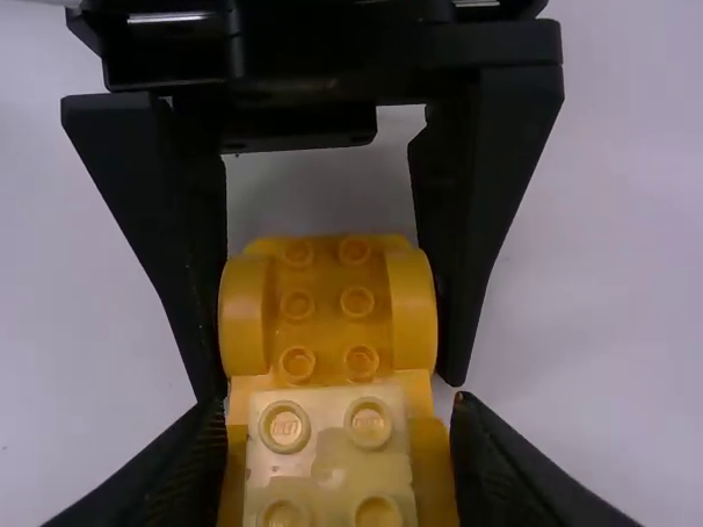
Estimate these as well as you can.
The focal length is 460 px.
the pale brick near (328, 457) vertical displacement from TCP boresight, wrist camera ... 3 millimeters down
the pale brick near (328, 457) distance from viewpoint ... 91 millimeters
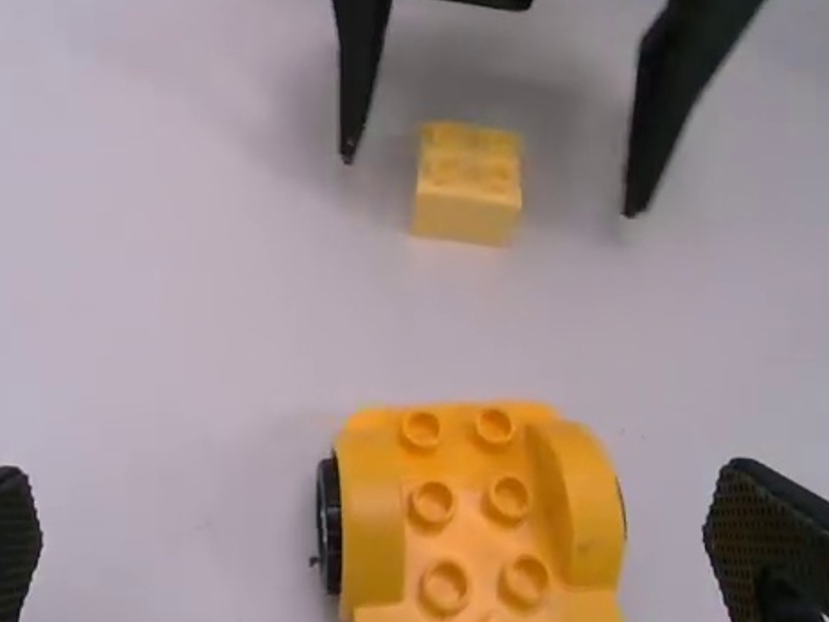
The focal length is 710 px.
the block distance from viewpoint ... 213 millimeters
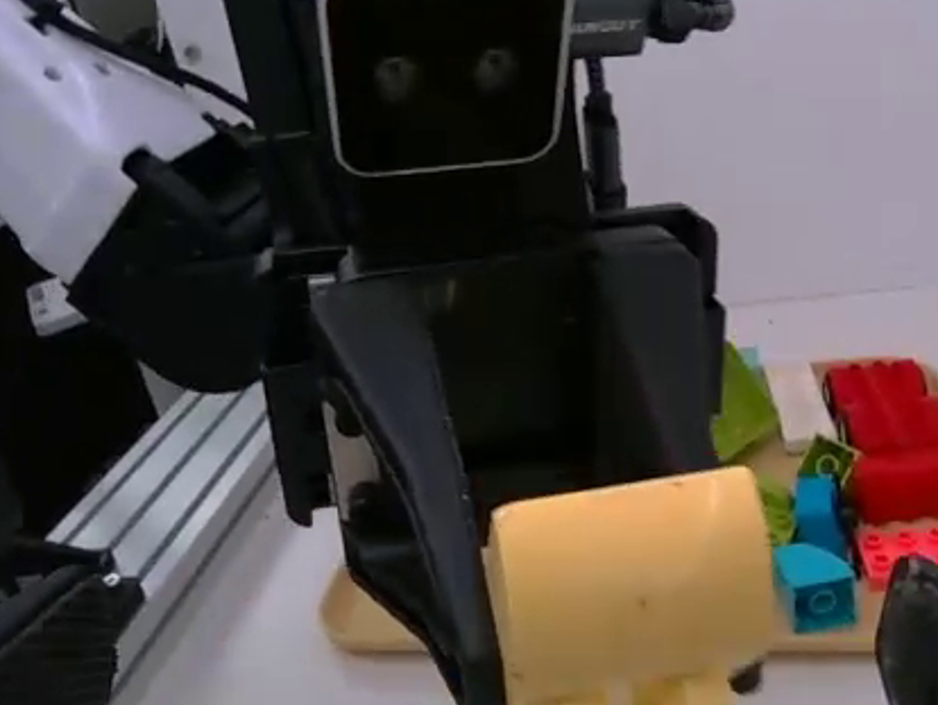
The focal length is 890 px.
the yellow block near (640, 588) distance from viewpoint ... 100 millimeters
